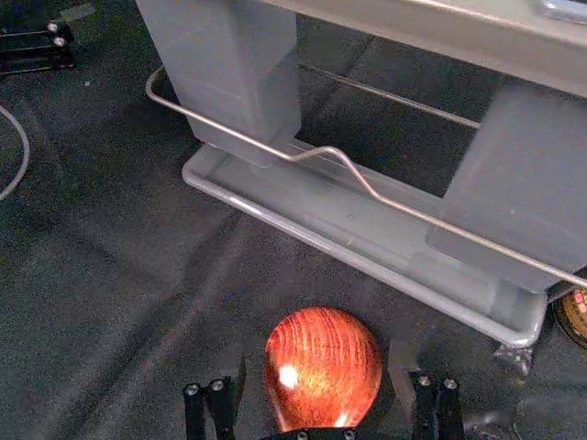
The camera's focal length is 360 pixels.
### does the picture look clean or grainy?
pretty grainy

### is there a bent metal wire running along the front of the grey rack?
yes, there is

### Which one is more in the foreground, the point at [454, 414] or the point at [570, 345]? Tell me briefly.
The point at [454, 414] is in front.

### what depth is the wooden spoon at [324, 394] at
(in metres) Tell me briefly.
The wooden spoon at [324, 394] sits about 0.173 meters away.

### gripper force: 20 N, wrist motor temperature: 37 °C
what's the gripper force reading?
the gripper force reads 20 n.

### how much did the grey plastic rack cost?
can't tell from a photo

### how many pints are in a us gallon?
there are 8 pints in a us gallon.

